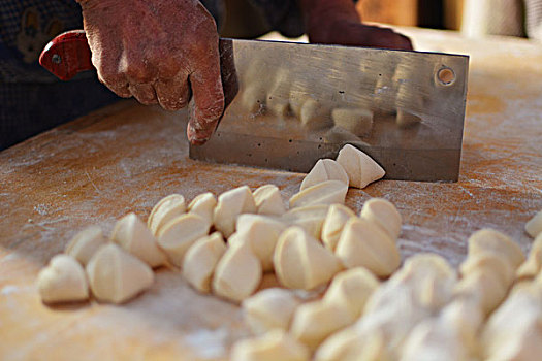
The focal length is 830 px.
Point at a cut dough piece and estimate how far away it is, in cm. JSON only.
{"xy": [303, 260], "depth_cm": 48.9}
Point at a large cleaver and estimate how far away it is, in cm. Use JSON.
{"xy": [325, 105], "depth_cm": 63.3}
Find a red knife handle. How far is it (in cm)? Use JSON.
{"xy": [67, 55], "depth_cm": 62.9}
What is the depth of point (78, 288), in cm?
48.2
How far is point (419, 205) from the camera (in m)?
0.595
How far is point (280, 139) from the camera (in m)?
0.654
